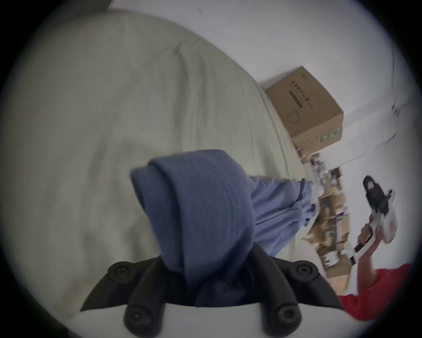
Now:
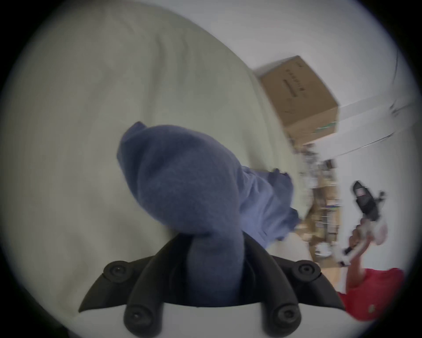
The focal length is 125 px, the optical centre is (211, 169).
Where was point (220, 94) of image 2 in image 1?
[233, 107]
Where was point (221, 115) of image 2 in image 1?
[236, 126]
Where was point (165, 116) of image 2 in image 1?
[188, 124]
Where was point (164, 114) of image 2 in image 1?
[187, 122]
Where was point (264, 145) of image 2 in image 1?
[275, 155]
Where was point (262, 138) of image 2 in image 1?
[273, 148]
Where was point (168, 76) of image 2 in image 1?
[188, 88]
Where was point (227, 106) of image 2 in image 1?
[240, 118]
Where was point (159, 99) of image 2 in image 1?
[182, 109]
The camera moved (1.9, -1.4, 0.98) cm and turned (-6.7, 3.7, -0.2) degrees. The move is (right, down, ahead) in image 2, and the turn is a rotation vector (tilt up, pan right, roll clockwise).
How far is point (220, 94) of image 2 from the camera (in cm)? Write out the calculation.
Match in image 1: (233, 107)
Lens distortion: too large to triangulate
Depth ≈ 29.1 cm
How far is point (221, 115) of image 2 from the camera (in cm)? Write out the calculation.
Match in image 1: (236, 126)
Lens distortion: small
Without the rotation = (236, 126) rotated by (6.7, -3.7, 0.2) degrees = (229, 110)
Disparity in x = 229 − 221 = 8 px, too small to triangulate
Depth ≈ 26.1 cm
